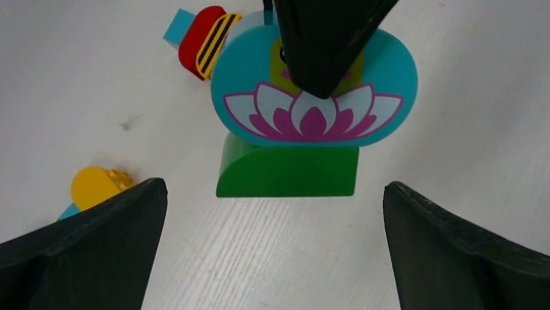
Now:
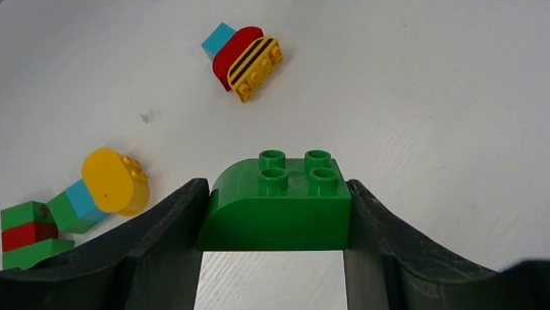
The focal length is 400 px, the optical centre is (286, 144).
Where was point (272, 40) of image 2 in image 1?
[235, 16]
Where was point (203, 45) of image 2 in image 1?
[165, 37]
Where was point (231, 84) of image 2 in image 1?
[202, 72]
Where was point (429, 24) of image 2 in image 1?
out of view
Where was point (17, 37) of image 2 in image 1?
out of view
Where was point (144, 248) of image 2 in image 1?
on the gripper
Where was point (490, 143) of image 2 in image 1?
[490, 76]
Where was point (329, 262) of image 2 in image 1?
[341, 237]
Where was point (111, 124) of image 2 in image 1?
[93, 140]
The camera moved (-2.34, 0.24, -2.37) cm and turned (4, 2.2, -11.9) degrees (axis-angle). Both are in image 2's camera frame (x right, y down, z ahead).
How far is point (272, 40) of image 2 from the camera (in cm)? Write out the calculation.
In image 1: (235, 16)
Lens distortion: small
Corrected for the turn = (235, 16) rotated by (-4, -2.2, 11.9) degrees = (245, 36)
Shift in x = 245 - 272 = -27 px
Pixels from centre = 245 - 286 = -41 px
Depth = (focal length * move right - pixels from centre * move ahead) / shift = (400 * (-2.34) - (-41) * (-2.37)) / (-27) = (-936 - 97.17) / (-27) = -1033.17 / (-27) = 38.3 cm
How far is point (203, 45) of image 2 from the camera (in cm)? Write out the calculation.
In image 1: (165, 37)
Lens distortion: small
Corrected for the turn = (165, 37) rotated by (-4, -2.2, 11.9) degrees = (172, 41)
Shift in x = 172 - 203 = -31 px
Pixels from centre = 172 - 286 = -114 px
Depth = (focal length * move right - pixels from centre * move ahead) / shift = (400 * (-2.34) - (-114) * (-2.37)) / (-31) = (-936 - 270.18) / (-31) = -1206.18 / (-31) = 38.9 cm
